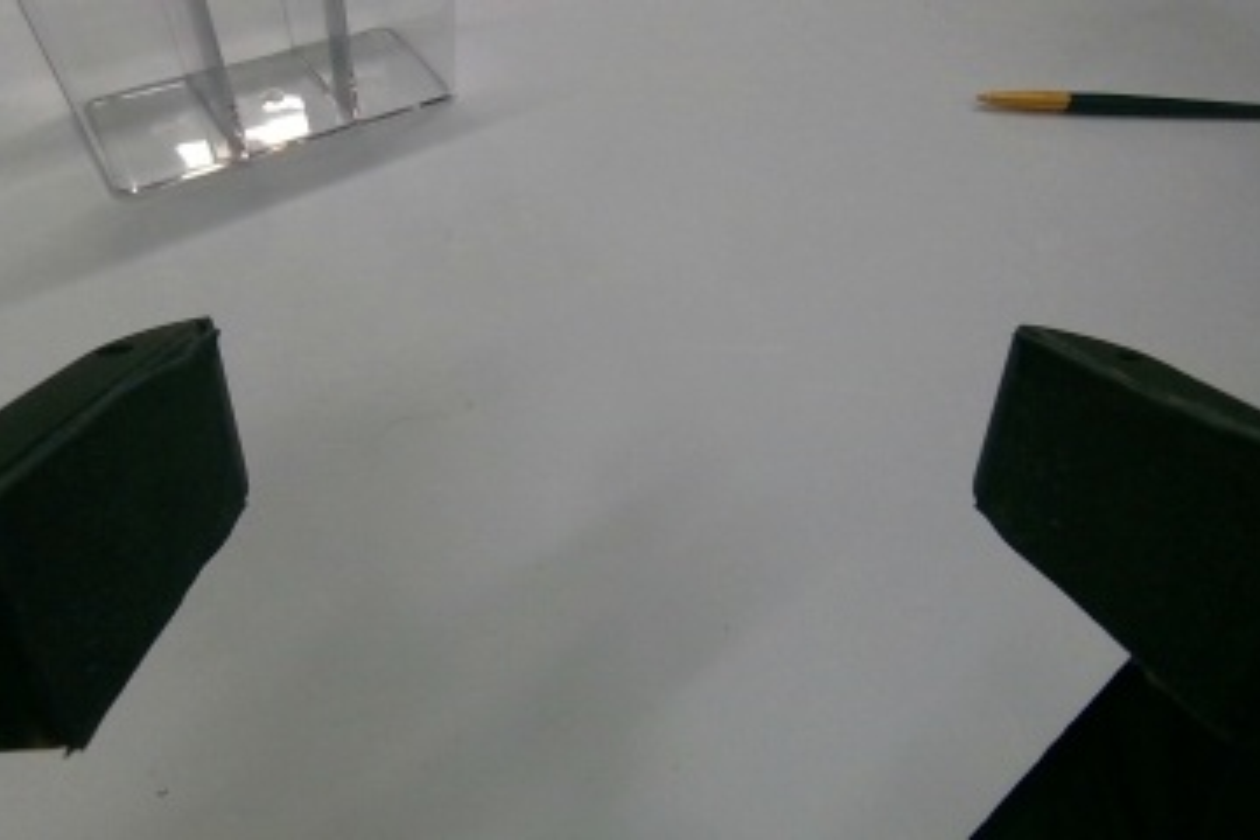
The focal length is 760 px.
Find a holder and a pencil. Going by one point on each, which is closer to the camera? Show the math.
Holder: pixel (204, 82), depth ≈ 22.9 cm
Pencil: pixel (1013, 99), depth ≈ 31.7 cm
Depths: 22.9 < 31.7
Closer to the camera: holder
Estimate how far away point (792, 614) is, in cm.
18.1
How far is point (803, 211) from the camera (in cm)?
26.9
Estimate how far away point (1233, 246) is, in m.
0.278
